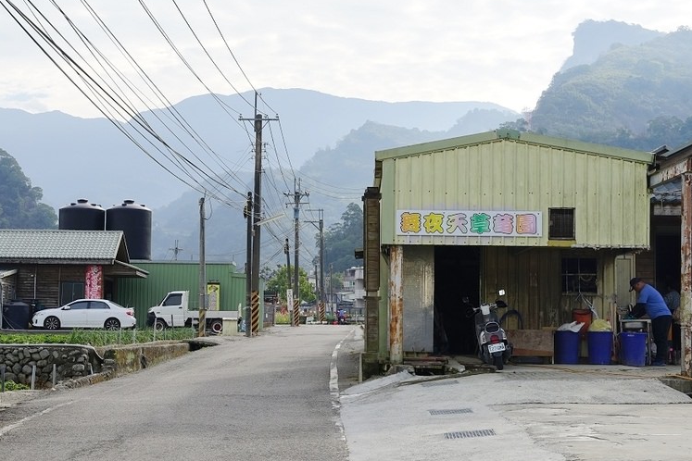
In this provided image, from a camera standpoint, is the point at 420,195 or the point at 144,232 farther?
the point at 144,232

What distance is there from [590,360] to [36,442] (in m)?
10.5

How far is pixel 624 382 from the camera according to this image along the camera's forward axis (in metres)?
14.8

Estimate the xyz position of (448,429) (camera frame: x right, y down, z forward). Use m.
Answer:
(1.19, 2.31, 11.27)

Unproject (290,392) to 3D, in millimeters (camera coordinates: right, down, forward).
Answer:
(-965, 2806, 16800)

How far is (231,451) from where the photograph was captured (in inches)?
418

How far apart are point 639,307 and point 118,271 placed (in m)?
27.5

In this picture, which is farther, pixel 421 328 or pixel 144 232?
pixel 144 232

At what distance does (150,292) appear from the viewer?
148ft

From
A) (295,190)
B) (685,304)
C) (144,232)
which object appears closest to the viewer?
(685,304)

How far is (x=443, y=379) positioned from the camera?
16.0 meters

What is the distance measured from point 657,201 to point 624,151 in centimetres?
177

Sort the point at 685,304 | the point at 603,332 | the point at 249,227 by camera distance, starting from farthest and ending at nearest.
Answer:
the point at 249,227
the point at 603,332
the point at 685,304

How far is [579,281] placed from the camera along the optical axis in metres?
18.9

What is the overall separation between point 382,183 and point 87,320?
70.4 feet

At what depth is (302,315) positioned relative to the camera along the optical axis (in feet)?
231

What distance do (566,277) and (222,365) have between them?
28.0 feet

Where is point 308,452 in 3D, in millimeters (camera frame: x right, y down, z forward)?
(-407, 2436, 10631)

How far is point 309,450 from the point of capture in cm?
1075

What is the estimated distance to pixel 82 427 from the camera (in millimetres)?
12528

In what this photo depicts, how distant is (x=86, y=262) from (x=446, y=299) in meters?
20.5

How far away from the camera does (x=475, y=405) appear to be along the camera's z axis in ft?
42.7
